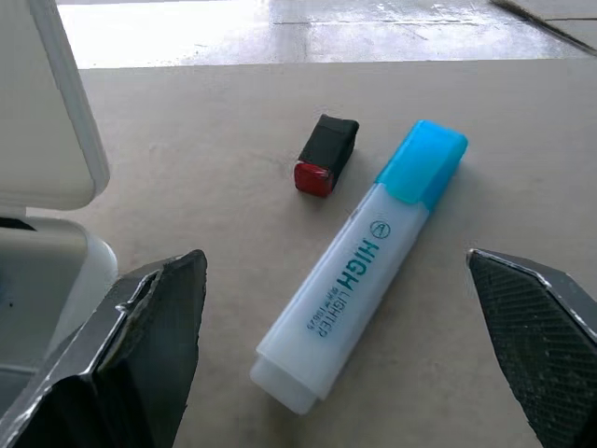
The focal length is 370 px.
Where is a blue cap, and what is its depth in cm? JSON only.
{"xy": [415, 176], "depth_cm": 14.0}
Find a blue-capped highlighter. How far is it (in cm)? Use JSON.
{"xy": [303, 352], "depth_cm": 11.2}
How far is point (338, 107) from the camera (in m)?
0.172
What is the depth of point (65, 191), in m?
0.123
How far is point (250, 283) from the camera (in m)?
0.130
